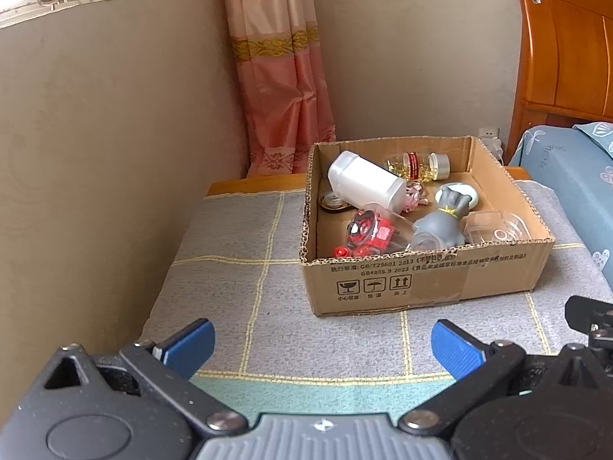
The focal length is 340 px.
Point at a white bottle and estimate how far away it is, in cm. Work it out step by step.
Location: (365, 180)
Endpoints: (329, 166), (404, 206)
Size in pixels = sqrt((404 - 329)^2 + (206 - 166)^2) = 85 px
Actual size: about 9.8 cm
Depth = focal length * actual size / size in pixels = 340 * 9.8 / 85 = 39.2 cm
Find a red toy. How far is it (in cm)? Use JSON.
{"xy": [369, 230], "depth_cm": 34.4}
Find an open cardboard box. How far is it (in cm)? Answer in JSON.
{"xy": [421, 276], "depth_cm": 29.5}
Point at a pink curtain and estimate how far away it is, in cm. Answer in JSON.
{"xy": [281, 75], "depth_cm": 76.6}
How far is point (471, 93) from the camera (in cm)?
106.4
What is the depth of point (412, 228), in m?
0.355
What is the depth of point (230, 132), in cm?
81.4
